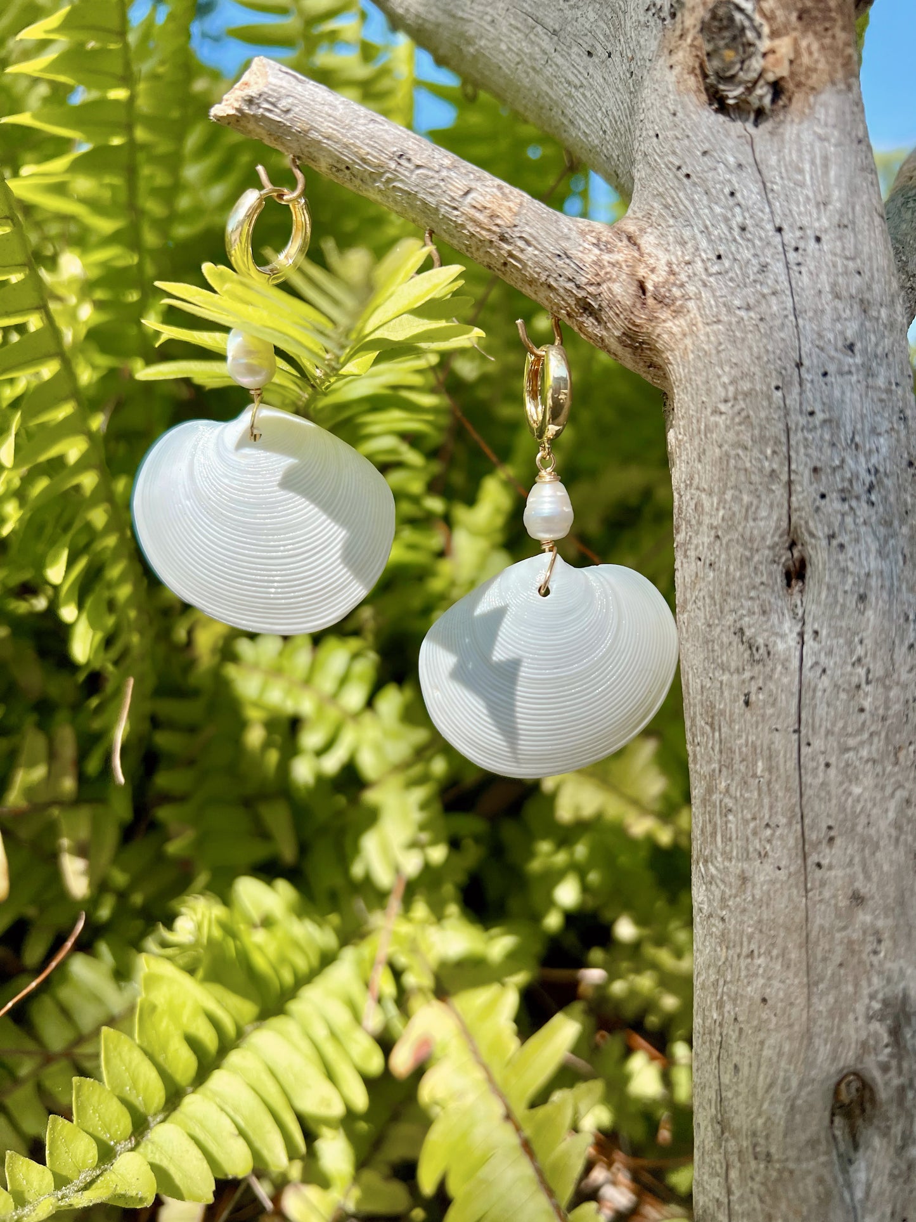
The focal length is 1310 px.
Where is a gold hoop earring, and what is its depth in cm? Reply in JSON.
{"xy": [247, 229], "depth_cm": 15.2}
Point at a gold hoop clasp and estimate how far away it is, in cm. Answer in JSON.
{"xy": [546, 386], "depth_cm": 15.0}
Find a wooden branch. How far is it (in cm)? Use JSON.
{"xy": [470, 212], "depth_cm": 14.8}
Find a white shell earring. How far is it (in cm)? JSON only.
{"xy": [263, 489], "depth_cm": 15.4}
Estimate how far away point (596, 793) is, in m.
0.21
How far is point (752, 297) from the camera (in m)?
0.14
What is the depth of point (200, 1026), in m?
0.17
